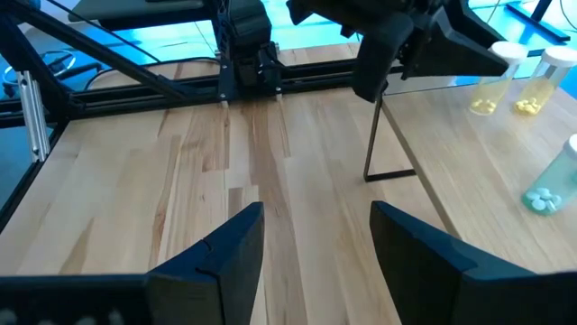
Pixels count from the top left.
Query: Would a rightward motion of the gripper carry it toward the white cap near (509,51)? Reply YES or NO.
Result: YES.
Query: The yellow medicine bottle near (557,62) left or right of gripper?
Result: Right.
